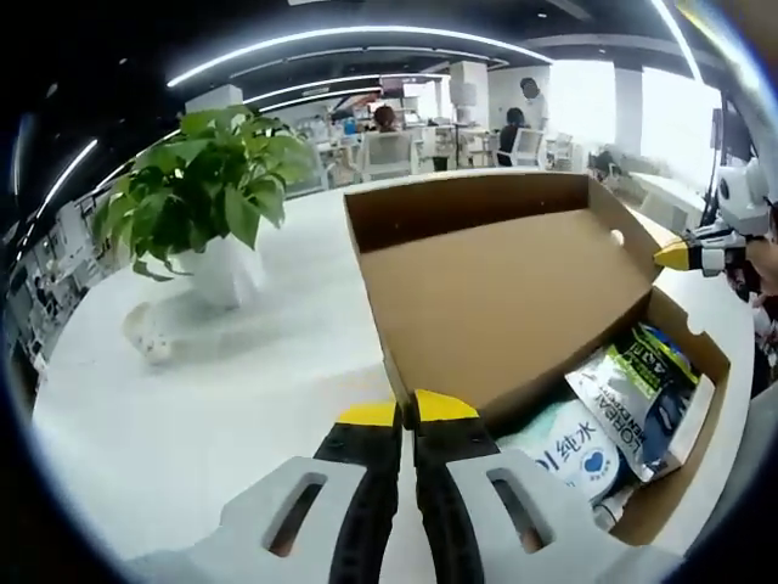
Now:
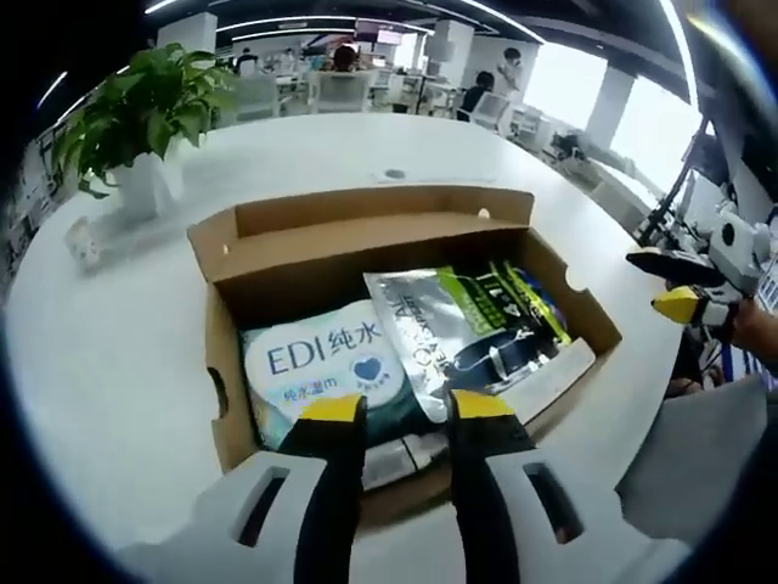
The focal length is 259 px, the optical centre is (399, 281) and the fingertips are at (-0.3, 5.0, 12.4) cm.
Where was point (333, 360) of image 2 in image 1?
[566, 466]
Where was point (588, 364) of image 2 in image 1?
[712, 395]
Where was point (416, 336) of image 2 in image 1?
[618, 420]
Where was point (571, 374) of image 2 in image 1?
[704, 408]
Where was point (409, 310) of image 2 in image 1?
[607, 399]
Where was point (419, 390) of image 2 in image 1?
[632, 463]
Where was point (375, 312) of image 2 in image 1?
[586, 410]
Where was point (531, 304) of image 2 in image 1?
[666, 357]
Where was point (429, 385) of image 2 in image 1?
[636, 456]
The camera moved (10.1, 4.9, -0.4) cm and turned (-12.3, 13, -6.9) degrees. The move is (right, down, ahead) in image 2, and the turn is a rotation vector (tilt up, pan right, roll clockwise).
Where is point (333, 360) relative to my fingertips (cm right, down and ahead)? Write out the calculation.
Same point in image 1: (566, 466)
Lens distortion: too large to triangulate
Depth by eye ≈ 14.7 cm
Right of the camera ≈ -4.0 cm
Down from the camera ≈ 4.8 cm
From the fingertips = (right, down, depth) - fingertips = (-4.0, 4.8, 14.7) - (-0.3, 5.0, 12.4) = (-3.7, -0.2, 2.3) cm
Would closing now pinch that exact spot? no
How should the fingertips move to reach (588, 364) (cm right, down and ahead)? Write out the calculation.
Same point in image 1: (712, 395)
Lens distortion: too large to triangulate
Depth by eye ≈ 16.7 cm
Right of the camera ≈ 16.1 cm
Down from the camera ≈ 7.0 cm
From the fingertips = (right, down, depth) - fingertips = (16.1, 7.0, 16.7) - (-0.3, 5.0, 12.4) = (16.4, 2.0, 4.3) cm
Would closing now pinch that exact spot? no
